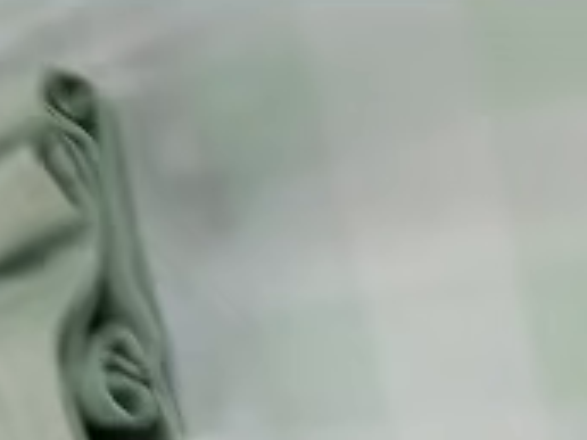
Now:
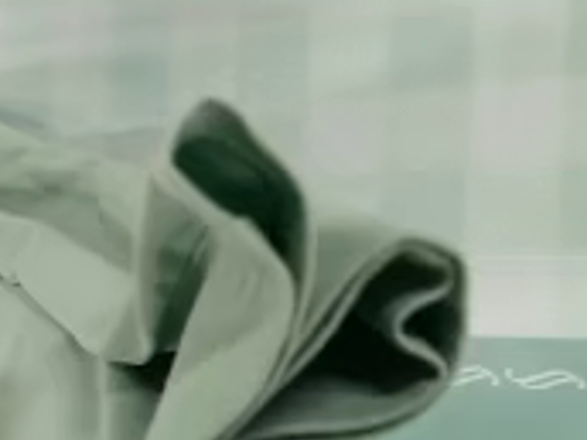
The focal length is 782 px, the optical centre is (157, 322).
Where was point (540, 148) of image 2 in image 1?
[228, 309]
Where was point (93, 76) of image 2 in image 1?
out of view
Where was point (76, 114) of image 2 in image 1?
out of view
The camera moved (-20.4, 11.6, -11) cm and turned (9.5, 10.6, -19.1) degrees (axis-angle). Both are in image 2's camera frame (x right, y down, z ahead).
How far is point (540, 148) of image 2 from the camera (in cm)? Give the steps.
In image 1: (228, 309)
Lens distortion: small
Without the rotation = (228, 309) rotated by (-9.5, -10.6, 19.1) degrees = (64, 438)
Parallax in x = 64 - 540 = -476 px
Pixels from centre = 64 - 157 = -93 px
Depth = (focal length · move right - pixels from centre · move ahead) / parallax = (782 · (-20.4) - (-93) · (-11)) / (-476) = (-15952.8 - 1023) / (-476) = -16975.8 / (-476) = 35.7 cm
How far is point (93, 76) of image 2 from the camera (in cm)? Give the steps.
In image 1: out of view, so can't triangulate
Depth ≈ 46.2 cm
